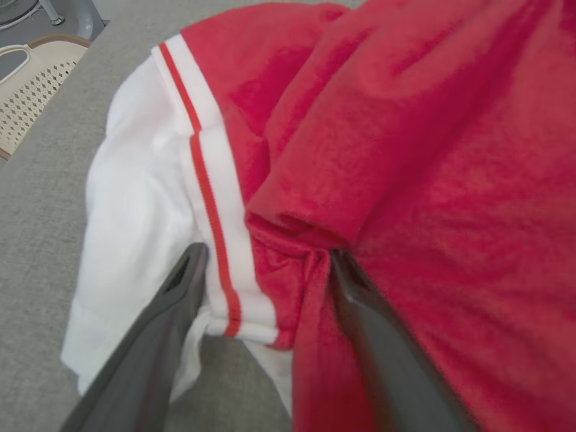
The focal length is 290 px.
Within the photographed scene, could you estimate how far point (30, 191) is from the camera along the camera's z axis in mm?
120

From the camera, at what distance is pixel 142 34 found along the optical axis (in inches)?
6.76

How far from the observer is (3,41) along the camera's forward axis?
28.91 inches

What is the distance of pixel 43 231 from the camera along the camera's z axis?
109 mm

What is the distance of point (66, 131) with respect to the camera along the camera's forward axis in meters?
0.137

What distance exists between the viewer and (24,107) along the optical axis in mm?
545

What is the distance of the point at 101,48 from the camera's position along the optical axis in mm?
170

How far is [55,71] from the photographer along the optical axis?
55.1cm
